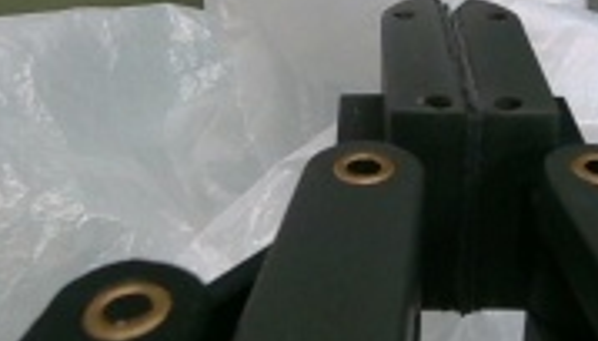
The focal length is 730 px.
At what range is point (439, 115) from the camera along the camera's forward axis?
85mm

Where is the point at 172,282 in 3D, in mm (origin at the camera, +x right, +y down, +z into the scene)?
(-11, 10, 68)

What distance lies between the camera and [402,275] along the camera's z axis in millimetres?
65

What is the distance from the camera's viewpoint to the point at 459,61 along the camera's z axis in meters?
0.096

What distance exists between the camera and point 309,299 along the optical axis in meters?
0.063

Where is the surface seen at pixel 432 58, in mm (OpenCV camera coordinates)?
(18, -15, 95)

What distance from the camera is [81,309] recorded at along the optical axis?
0.216 feet

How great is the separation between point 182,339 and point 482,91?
4.6cm

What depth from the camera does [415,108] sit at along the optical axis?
8.6 cm

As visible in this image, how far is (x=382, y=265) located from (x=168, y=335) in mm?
19

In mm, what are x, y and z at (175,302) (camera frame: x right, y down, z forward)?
(-10, 11, 66)

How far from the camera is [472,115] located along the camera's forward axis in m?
0.084

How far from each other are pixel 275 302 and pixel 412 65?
4.4 centimetres

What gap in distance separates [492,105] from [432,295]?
0.026 m

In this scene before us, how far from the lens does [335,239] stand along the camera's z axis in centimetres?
7.0

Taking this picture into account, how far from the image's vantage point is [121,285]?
68 mm
